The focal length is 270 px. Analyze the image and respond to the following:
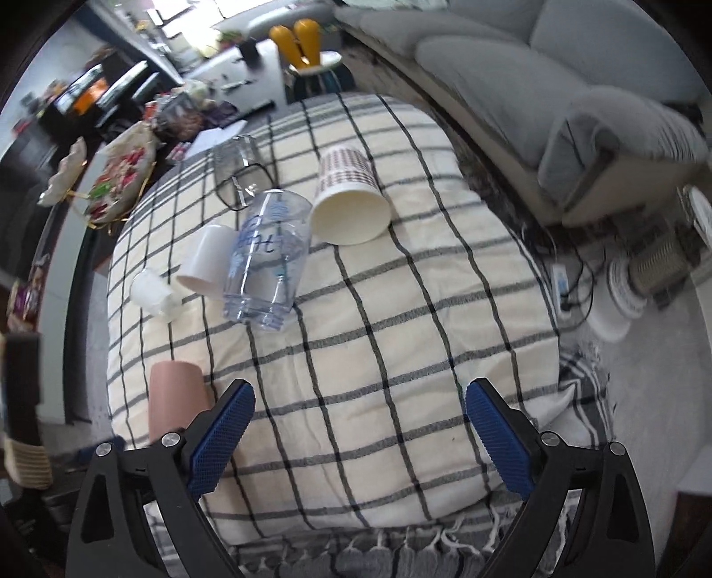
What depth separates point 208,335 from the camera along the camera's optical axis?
0.270m

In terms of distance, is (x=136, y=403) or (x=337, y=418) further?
(x=136, y=403)

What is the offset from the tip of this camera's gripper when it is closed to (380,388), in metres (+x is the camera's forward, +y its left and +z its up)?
(0.099, -0.017, -0.035)

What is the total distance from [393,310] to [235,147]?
0.281 m

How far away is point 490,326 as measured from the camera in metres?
0.228

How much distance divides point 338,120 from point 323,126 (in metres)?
0.023

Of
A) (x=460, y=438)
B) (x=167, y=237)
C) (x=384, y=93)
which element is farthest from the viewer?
(x=384, y=93)

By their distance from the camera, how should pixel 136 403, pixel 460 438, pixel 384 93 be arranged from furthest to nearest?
1. pixel 384 93
2. pixel 136 403
3. pixel 460 438

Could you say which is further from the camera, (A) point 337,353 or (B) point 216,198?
(B) point 216,198

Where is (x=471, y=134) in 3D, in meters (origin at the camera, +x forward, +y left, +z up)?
(0.707, -0.363, 0.551)

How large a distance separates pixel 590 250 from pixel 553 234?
0.549 feet

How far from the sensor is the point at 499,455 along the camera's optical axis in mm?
74

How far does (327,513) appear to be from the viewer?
198mm

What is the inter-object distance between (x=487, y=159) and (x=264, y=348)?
102.2cm

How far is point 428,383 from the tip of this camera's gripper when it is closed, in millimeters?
114

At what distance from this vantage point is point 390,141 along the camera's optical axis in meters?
0.311

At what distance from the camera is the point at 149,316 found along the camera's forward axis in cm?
29.3

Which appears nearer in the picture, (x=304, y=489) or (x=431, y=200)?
(x=304, y=489)

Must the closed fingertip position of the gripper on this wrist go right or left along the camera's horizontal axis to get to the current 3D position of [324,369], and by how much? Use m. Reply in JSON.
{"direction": "left", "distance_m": 0.032}

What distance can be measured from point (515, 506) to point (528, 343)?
0.524ft

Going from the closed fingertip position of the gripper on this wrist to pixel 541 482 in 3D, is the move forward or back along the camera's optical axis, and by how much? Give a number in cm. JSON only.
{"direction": "back", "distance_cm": 8.2}

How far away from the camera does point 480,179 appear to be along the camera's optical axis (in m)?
0.827

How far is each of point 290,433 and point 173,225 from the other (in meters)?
0.343

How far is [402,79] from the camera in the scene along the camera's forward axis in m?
1.116

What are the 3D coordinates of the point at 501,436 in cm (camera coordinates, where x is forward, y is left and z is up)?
(7.5, -4.7, -4.3)

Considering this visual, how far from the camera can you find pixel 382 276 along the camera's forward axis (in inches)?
10.13

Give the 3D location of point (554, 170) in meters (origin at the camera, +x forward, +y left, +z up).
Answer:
(0.401, -0.396, 0.273)
